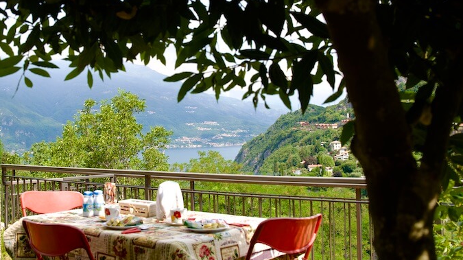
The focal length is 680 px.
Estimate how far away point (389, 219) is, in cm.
199.0
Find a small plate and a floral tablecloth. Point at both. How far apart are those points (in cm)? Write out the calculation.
Small plate: at (208, 229), depth ≈ 402.6 cm
Floral tablecloth: at (143, 256), depth ≈ 384.0 cm
Offset in the image plane ≈ 39.5 cm
Depth offset = 402.6 − 384.0 = 18.6 cm
Total distance = √(offset in the image plane² + depth offset²) = √(39.5² + 18.6²) = 43.7 cm
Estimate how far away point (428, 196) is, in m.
1.99
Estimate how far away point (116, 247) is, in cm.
398.7
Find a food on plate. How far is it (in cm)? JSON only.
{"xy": [205, 223], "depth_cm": 411.6}
